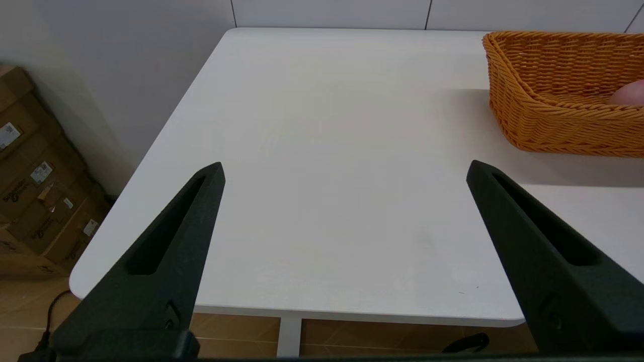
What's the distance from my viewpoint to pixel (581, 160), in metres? 0.400
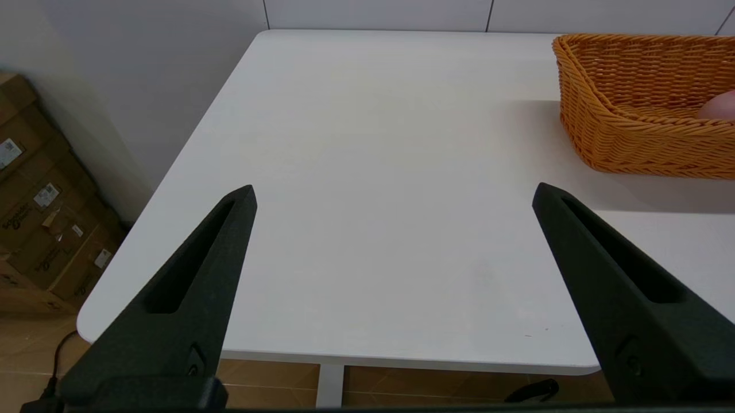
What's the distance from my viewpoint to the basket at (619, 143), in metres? 0.363
